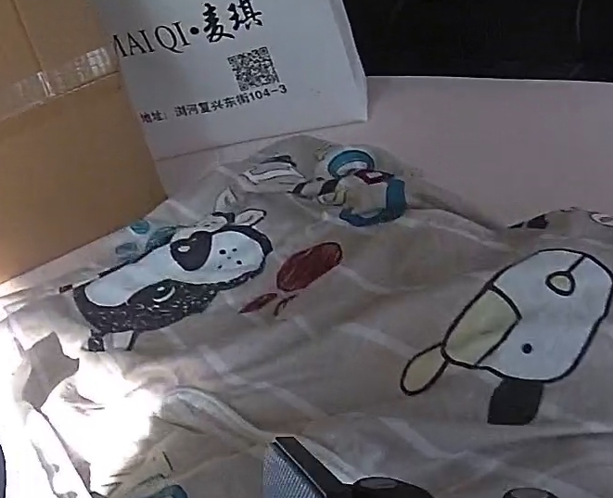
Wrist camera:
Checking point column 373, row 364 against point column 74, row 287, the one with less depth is point column 373, row 364.
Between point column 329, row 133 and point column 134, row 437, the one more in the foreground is point column 134, row 437.
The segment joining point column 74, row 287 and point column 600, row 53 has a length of 52.3 in.
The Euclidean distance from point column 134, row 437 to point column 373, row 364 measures 4.8 in.
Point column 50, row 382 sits 15.2 in from the camera.
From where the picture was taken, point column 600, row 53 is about 55.4 in away.
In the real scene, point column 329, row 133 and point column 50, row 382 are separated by 17.2 in, point to point.
